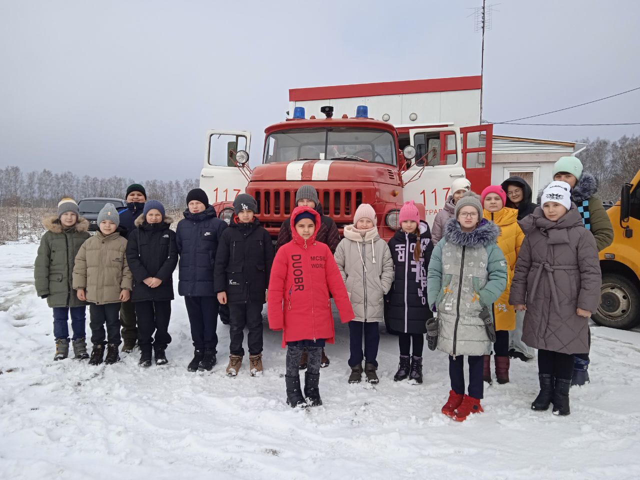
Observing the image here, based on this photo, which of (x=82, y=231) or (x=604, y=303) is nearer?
(x=82, y=231)

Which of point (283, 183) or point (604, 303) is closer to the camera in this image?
point (283, 183)

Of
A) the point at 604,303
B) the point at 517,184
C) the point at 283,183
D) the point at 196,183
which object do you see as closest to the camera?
the point at 517,184

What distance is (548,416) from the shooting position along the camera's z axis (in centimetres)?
323

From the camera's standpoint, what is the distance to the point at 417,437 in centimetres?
290

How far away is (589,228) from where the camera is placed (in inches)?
144

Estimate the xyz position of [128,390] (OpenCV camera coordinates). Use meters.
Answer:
(-1.72, 1.35, 3.66)

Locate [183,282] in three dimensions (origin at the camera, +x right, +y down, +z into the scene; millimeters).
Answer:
(-1427, 443, 4270)

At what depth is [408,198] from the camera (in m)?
6.14

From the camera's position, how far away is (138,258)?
4340mm

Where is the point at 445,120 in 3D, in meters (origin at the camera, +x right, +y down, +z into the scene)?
(2.56, -2.44, 8.29)

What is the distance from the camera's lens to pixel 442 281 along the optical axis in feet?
11.1

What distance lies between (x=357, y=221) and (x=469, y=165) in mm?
4301

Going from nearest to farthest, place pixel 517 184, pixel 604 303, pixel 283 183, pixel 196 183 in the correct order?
pixel 517 184
pixel 283 183
pixel 604 303
pixel 196 183

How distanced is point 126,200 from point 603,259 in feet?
22.1

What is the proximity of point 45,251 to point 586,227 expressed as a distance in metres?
5.40

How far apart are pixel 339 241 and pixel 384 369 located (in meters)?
1.42

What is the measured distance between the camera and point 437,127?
6609 millimetres

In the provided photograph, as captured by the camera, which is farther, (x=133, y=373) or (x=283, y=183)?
(x=283, y=183)

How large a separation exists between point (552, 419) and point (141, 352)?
13.2 ft

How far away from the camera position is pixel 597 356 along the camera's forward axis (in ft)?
15.4

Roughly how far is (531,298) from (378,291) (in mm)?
1310

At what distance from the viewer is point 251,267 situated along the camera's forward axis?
4078mm
